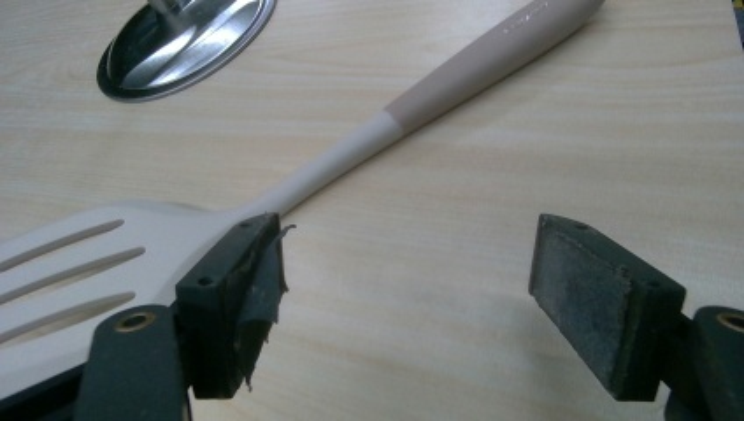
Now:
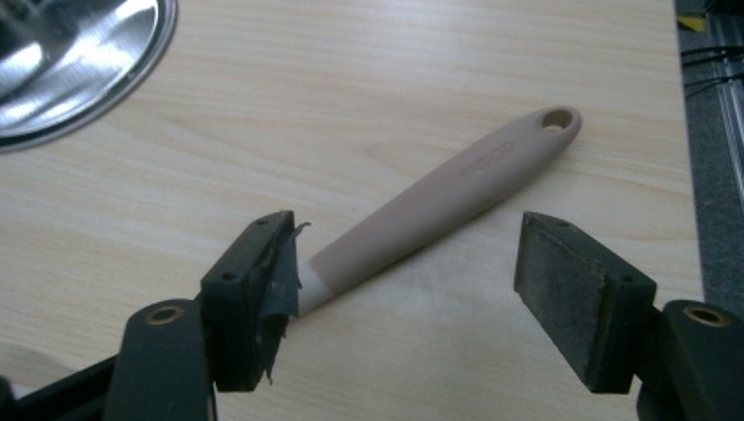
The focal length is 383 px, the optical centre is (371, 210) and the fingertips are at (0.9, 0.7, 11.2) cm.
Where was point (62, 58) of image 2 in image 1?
[196, 39]
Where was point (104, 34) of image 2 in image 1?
[223, 20]
